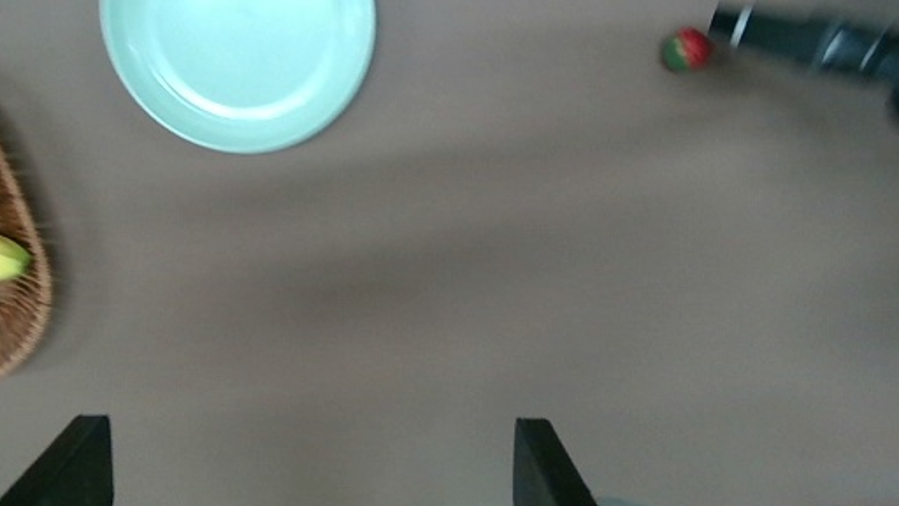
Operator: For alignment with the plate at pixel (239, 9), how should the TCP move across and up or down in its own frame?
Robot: left by 8.0 cm and up by 15.5 cm
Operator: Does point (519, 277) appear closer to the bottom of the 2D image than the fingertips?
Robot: no
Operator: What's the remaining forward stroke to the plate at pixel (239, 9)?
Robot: about 36.3 cm
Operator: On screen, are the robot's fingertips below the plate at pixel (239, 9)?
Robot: yes
